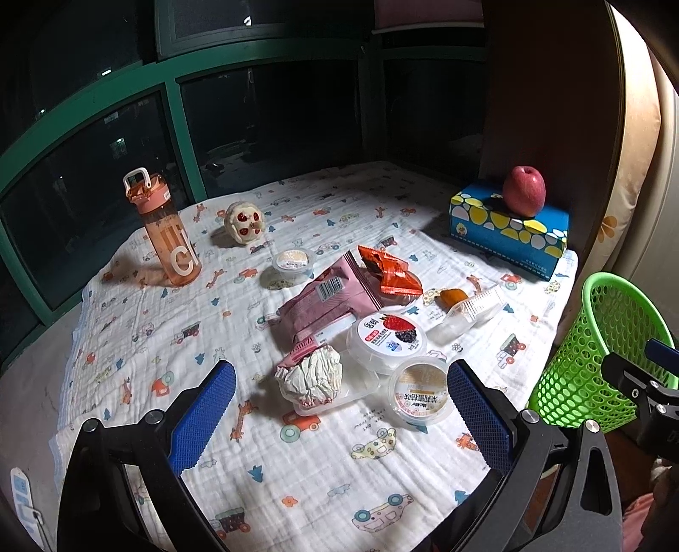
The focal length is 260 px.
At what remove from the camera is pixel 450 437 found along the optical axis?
20.9 centimetres

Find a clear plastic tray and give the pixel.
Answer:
(469,312)

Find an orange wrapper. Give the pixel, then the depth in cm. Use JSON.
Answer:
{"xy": [388, 272], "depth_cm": 32.4}

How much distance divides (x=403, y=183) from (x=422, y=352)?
57.7 centimetres

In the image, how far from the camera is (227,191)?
639 millimetres

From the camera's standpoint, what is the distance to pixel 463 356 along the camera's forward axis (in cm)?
27.7

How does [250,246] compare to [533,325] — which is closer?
[533,325]

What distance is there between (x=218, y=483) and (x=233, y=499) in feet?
0.081

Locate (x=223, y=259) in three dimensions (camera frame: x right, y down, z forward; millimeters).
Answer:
(-231, -60, 484)

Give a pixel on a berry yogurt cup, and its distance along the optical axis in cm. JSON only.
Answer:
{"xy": [388, 342], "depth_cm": 26.9}

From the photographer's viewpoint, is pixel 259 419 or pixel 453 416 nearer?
pixel 453 416

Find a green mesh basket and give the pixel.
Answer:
(603, 353)

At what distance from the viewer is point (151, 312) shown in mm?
389

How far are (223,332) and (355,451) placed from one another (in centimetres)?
24.2

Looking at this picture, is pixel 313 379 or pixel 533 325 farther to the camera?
pixel 533 325

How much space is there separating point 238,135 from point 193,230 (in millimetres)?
277

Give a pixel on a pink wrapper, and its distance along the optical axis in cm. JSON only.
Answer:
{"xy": [323, 304], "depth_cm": 28.5}

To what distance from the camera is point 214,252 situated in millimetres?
511

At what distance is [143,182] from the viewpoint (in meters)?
0.306

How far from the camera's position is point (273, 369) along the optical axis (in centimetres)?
29.6

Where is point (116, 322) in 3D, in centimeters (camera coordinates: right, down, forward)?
(-43.9, 6.6, 37.4)

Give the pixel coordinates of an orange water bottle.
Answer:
[164,229]

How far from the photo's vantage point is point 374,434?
0.749 feet
